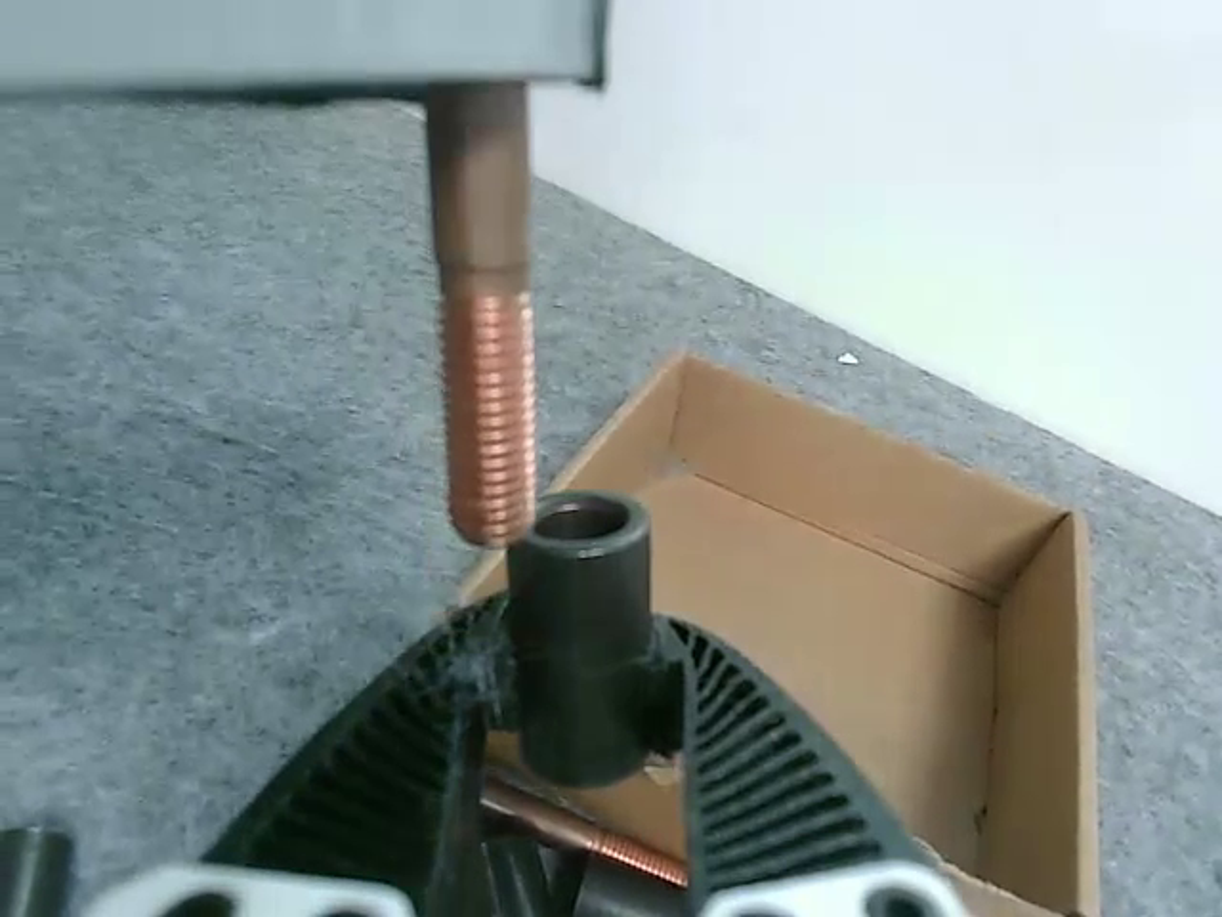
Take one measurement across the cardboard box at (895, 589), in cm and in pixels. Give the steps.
Actual span ≈ 17.7 cm
Edges: (664, 369), (1094, 779)
Apparent span = sqrt((1094 - 664)^2 + (779 - 369)^2) = 594 px
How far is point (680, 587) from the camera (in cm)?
29.3
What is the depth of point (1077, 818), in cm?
19.6
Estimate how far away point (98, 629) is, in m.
0.235
